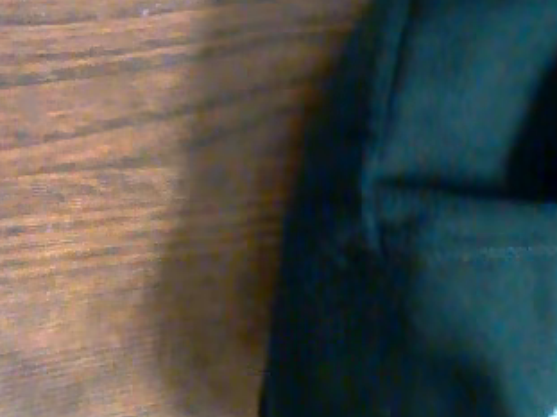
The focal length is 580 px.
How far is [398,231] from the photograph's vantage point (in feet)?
0.416

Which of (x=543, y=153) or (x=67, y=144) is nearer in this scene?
(x=67, y=144)

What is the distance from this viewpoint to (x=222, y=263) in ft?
0.407

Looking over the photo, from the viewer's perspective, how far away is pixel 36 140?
116 millimetres

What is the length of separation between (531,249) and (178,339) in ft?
0.275

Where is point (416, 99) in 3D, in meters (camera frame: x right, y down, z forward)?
(0.032, -0.025, 0.132)

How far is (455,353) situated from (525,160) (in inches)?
2.00

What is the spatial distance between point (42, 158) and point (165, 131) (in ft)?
0.075

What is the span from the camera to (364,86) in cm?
12.9

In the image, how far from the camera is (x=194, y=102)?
0.123 metres

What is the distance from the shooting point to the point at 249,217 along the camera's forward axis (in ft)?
0.413

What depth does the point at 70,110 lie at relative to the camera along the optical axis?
118 mm

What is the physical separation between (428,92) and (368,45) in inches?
0.69

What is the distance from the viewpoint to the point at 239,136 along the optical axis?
126 mm

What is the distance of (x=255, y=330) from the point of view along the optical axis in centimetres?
12.6

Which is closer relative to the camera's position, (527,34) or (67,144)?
(67,144)

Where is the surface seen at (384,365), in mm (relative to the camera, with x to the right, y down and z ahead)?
(23, 35, 124)

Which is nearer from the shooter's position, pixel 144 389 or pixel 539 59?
pixel 144 389

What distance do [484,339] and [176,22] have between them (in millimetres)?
95

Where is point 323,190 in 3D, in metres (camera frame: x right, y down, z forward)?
(0.010, -0.004, 0.126)

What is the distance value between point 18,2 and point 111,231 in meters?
0.045
